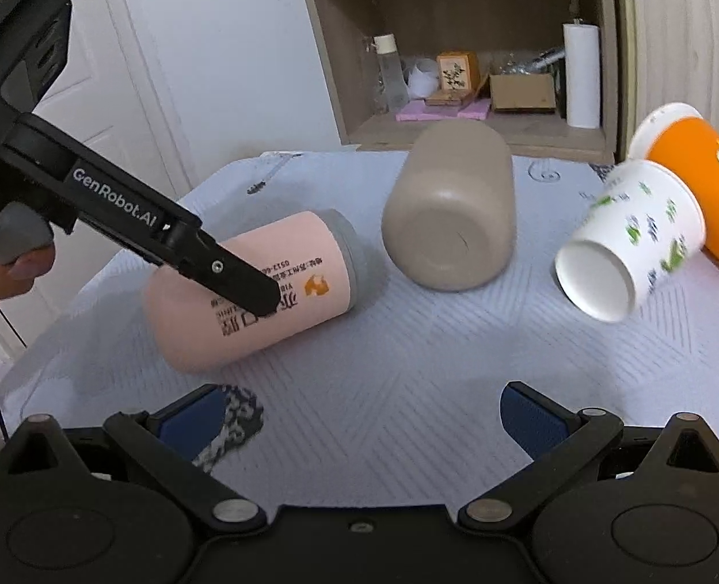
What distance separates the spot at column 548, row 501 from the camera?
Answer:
The spot at column 548, row 501 sits about 5.8cm away.
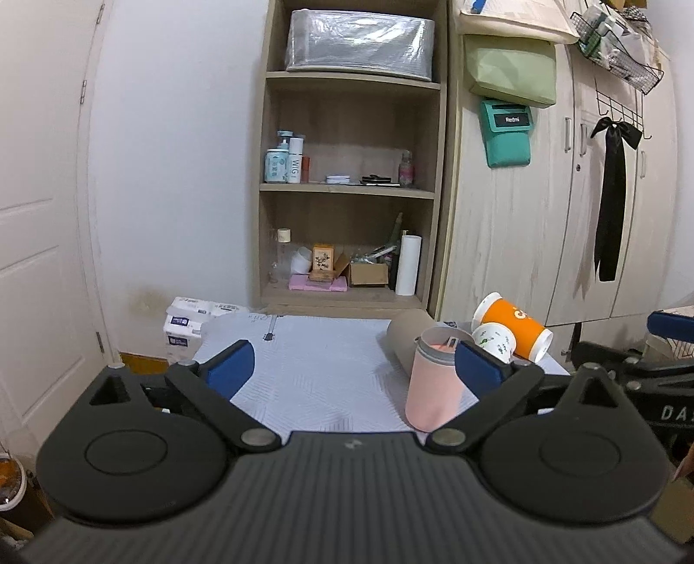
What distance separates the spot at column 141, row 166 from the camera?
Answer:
The spot at column 141, row 166 sits about 105.1cm away.
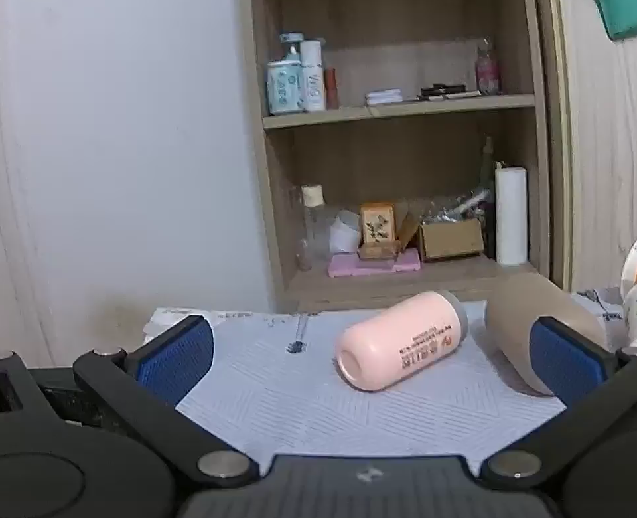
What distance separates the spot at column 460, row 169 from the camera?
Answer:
The spot at column 460, row 169 sits about 104.5cm away.
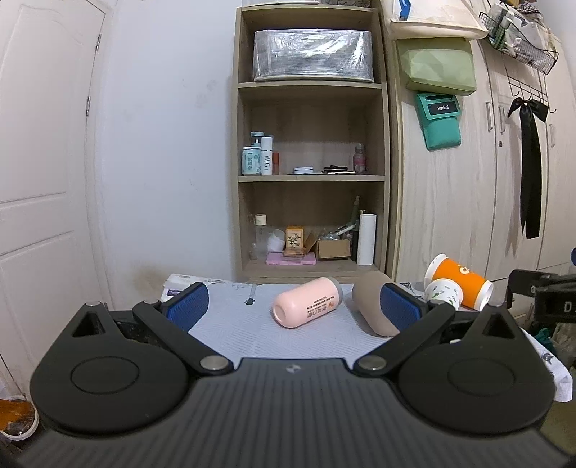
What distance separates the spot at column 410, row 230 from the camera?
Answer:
The spot at column 410, row 230 sits about 76.8cm away.
